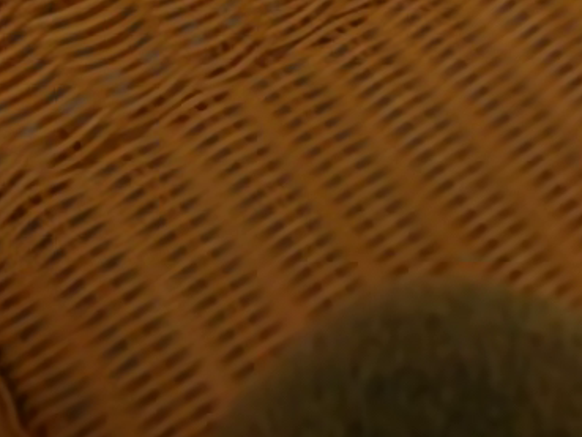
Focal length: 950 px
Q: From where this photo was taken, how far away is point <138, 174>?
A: 31 cm
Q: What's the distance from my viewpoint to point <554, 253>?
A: 29 cm
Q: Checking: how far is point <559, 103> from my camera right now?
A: 31 cm
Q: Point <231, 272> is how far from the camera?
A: 29 cm
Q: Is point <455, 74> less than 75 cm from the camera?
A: yes
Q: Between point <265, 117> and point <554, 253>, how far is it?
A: 10 cm
